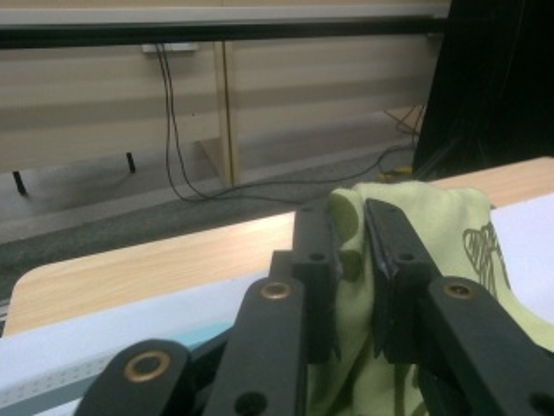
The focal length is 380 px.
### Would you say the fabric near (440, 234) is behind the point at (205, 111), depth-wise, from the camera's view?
No.

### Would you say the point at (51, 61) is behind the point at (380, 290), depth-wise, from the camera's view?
Yes.

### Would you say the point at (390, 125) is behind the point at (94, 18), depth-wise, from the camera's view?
Yes.

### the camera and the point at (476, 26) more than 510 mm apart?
Yes.

